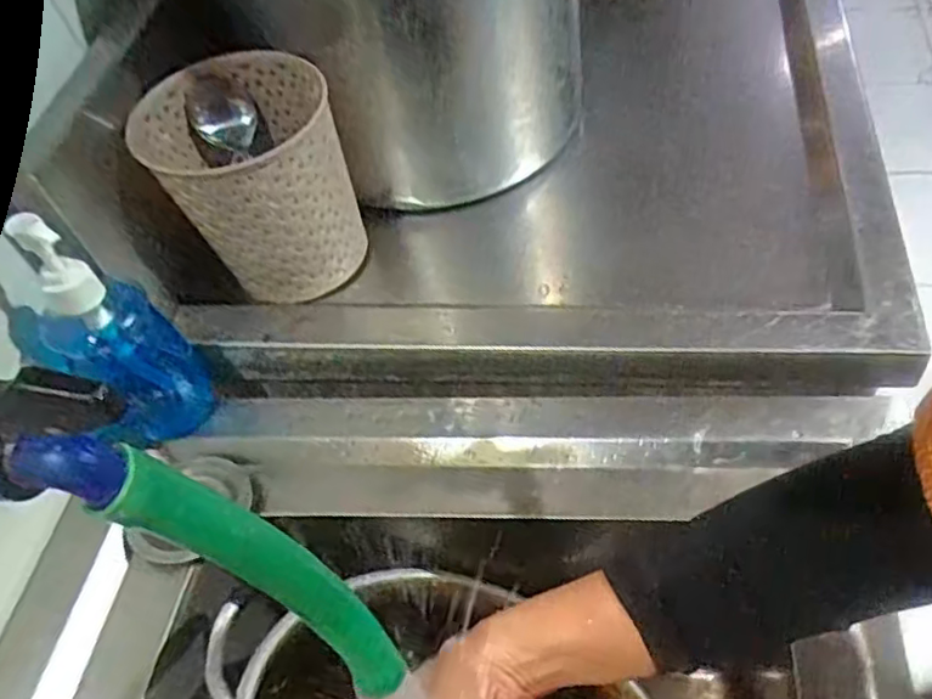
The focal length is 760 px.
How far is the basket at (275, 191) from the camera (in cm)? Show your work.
Endpoints: (211, 58), (278, 305)
True span ≈ 19.7 cm
Apparent span = √((278 - 211)² + (305 - 58)²) = 256 px
Distance = focal length × true span / apparent span = 760 × 19.7 / 256 = 58.5 cm
